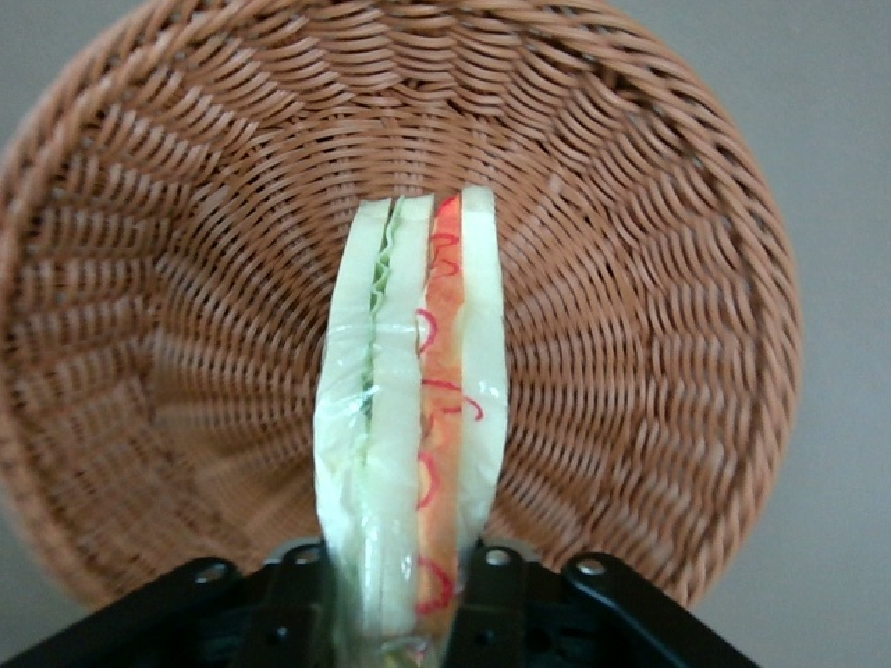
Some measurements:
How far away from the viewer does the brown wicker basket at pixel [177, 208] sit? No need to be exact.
21 cm
